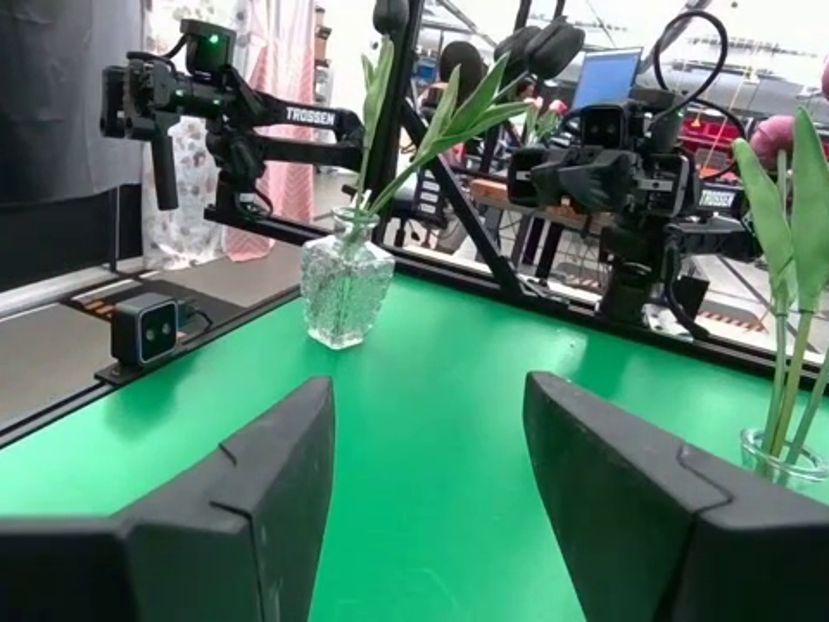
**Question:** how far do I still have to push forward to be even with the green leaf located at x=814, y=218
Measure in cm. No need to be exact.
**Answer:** 20

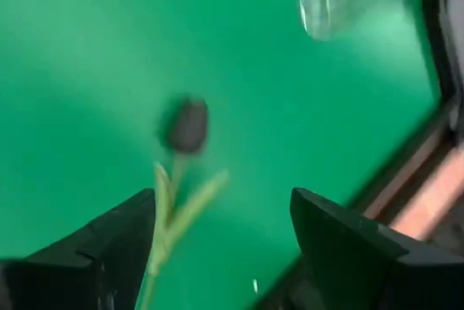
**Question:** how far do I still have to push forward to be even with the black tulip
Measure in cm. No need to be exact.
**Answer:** 13

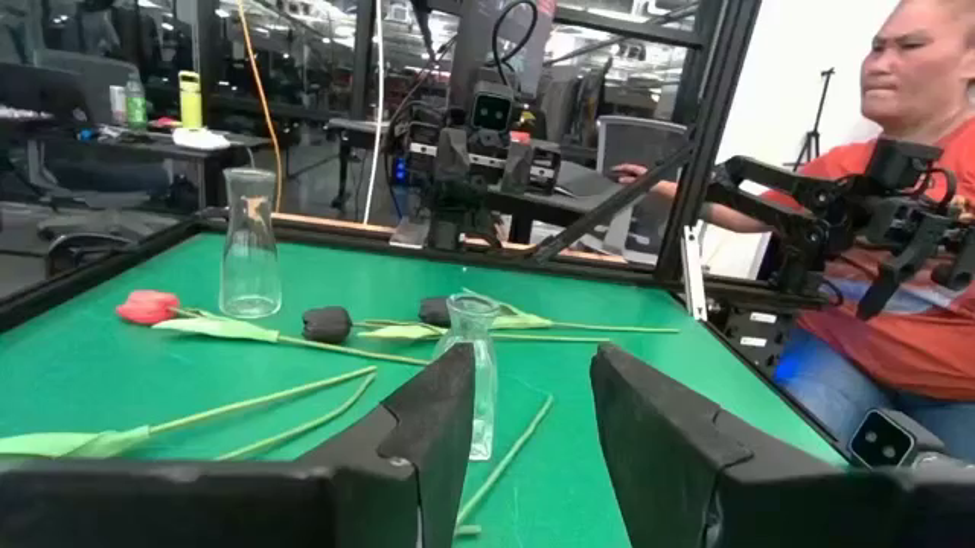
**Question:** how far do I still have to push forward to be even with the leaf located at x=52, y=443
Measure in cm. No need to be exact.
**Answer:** 12

